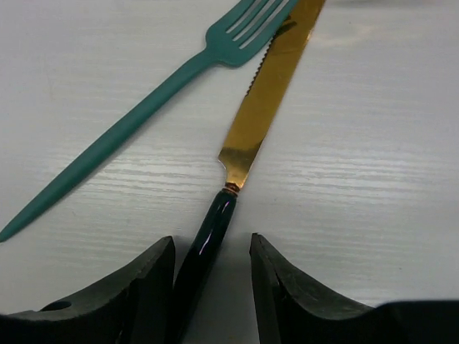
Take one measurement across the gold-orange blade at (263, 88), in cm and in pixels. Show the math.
True size ~ 1.5 cm
Endpoints: (252, 83), (282, 96)
Apparent size = sqrt((282 - 252)**2 + (96 - 83)**2) = 33 px
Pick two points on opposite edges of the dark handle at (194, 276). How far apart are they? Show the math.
True size ~ 1.2 cm
Endpoints: (179, 270), (205, 281)
Apparent size = sqrt((205 - 179)**2 + (281 - 270)**2) = 28 px
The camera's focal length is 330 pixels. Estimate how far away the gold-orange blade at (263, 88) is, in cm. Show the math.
Depth = focal length * true size / apparent size = 330 * 1.5 / 33 = 15.0 cm
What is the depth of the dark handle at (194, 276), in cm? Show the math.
Depth = focal length * true size / apparent size = 330 * 1.2 / 28 = 14.1 cm
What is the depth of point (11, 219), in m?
0.15
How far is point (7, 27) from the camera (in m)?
0.15
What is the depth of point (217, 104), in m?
0.15
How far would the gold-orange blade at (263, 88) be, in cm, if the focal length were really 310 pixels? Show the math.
Depth = focal length * true size / apparent size = 310 * 1.5 / 33 = 14.1 cm
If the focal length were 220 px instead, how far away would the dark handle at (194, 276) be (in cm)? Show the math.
Depth = focal length * true size / apparent size = 220 * 1.2 / 28 = 9.4 cm
